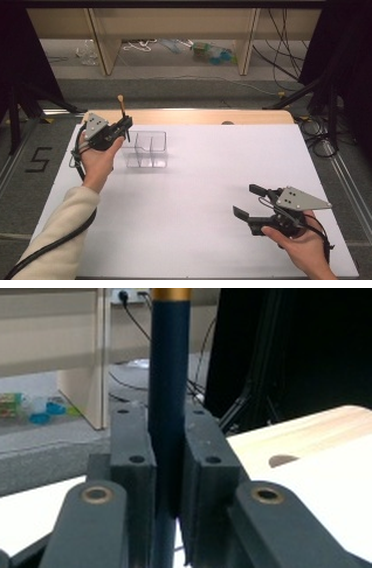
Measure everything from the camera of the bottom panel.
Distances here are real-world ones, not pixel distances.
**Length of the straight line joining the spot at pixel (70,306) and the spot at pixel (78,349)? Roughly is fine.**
0.2 m

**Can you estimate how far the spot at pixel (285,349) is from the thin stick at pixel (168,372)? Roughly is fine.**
1.5 m

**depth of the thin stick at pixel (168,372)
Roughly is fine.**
0.1 m

